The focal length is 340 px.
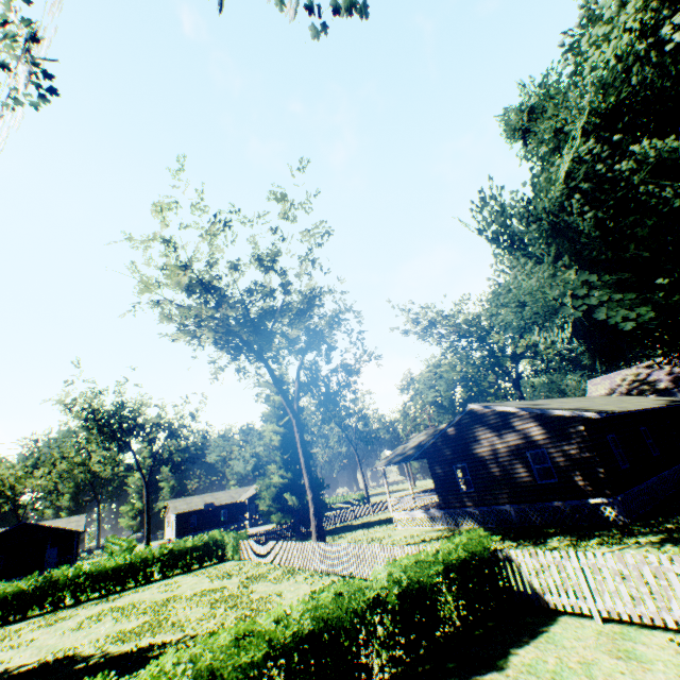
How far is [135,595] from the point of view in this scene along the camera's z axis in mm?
20625

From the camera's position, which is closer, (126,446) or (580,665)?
(580,665)

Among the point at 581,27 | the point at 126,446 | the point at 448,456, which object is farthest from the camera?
the point at 126,446

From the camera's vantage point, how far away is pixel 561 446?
16719 millimetres

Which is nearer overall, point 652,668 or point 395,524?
point 652,668

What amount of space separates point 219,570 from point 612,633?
77.0 ft

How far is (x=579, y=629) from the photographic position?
24.3 ft

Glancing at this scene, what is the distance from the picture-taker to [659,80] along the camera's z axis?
1291 cm

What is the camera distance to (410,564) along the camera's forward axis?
27.0 feet

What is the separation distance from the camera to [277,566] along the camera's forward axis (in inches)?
798

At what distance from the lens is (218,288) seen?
2373 cm

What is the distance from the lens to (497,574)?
9055mm

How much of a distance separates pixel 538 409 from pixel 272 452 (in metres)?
26.0

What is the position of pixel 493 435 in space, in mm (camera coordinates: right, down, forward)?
(8876, 5498, 19656)

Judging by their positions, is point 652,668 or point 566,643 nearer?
point 652,668

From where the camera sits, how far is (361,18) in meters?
6.11

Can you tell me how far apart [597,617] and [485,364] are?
4239 centimetres

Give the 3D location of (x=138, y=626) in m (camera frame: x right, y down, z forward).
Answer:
(-8.36, 11.90, 14.12)

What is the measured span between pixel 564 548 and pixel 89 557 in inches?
3274

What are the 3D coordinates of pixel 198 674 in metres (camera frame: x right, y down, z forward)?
(-2.16, 5.10, 5.19)

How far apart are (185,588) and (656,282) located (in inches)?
1139

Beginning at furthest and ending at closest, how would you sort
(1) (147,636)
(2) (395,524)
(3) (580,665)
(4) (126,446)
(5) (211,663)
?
(4) (126,446) → (2) (395,524) → (1) (147,636) → (3) (580,665) → (5) (211,663)

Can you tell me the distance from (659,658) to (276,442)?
2957 centimetres
